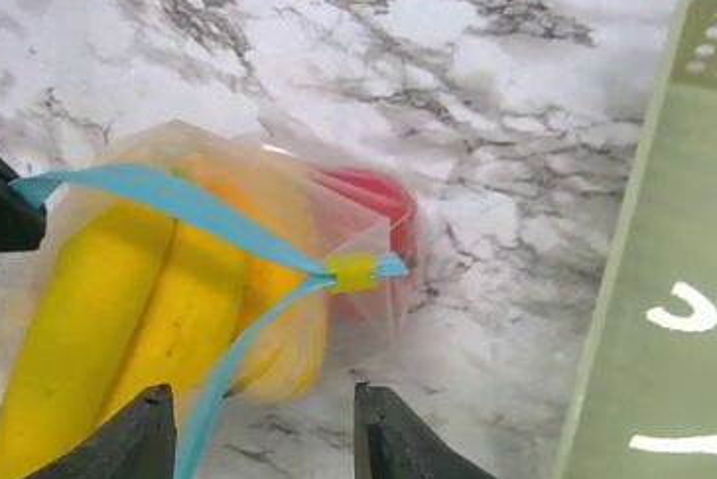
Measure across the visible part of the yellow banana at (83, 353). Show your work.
Real span ≈ 3.4 cm
Edges: (28, 330), (117, 368)
Apparent span = sqrt((117 - 28)^2 + (368 - 330)^2) = 97 px
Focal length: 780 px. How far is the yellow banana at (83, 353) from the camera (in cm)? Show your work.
Distance from the camera = focal length * real span / apparent span = 780 * 3.4 / 97 = 27.3 cm
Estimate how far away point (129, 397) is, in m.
0.284
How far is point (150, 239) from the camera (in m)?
0.279
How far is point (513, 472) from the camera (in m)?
0.410
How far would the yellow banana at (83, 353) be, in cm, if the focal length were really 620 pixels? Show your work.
Distance from the camera = focal length * real span / apparent span = 620 * 3.4 / 97 = 21.7 cm
